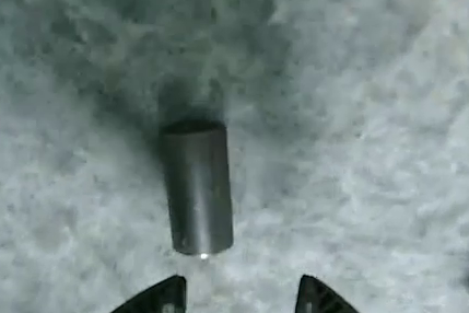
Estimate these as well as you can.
- Not the length, the width: how wide is the dark grey sleeve at [199, 189] (inches)? Number only.
= 0.7
- length the dark grey sleeve at [199, 189] please
Report lengths in inches. Number only.
= 1.5
- How far into the scene is the dark grey sleeve at [199, 189], counting from the camera (inches)? Number only.
= 5.3
